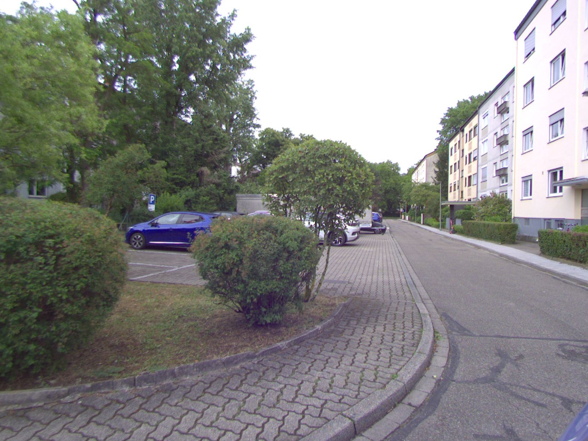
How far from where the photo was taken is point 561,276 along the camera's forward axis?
9136 mm

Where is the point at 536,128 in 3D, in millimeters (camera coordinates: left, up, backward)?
(-13903, 5091, -21105)

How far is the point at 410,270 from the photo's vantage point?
9.96 m

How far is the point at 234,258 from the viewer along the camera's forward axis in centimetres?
391

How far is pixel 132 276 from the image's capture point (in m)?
8.11

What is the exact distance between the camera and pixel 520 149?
2358 cm

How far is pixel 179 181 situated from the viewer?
23012 mm

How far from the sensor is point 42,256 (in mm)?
2921

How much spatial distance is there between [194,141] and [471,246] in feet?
55.1

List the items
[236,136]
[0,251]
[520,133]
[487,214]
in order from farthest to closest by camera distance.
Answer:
[236,136]
[487,214]
[520,133]
[0,251]

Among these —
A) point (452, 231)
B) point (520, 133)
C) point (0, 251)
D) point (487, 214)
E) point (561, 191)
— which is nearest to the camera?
point (0, 251)

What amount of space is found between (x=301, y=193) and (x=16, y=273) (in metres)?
4.50

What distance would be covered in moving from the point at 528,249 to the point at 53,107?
16143 mm

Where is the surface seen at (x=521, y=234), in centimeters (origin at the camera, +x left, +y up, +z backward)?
(-1224, -71, -1985)

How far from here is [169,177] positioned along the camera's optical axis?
2260 cm

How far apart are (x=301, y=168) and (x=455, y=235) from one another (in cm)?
2235

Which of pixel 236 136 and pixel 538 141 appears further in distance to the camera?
pixel 236 136

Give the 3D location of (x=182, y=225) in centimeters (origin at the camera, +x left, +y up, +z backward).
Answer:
(399, -16, -1345)

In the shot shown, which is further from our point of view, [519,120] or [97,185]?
[519,120]

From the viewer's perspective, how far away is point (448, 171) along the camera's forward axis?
64.4 metres

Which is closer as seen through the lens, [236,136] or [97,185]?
[97,185]

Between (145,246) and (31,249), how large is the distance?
490 inches

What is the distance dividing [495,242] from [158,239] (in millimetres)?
15709
